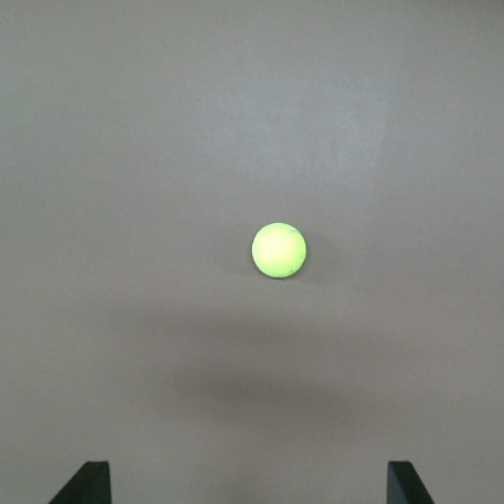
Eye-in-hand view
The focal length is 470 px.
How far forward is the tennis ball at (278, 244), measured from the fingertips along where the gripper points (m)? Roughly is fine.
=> 0.39 m ahead.
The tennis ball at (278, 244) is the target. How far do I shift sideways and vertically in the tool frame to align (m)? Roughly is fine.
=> You'd move 0.01 m to the right and 0.08 m up.
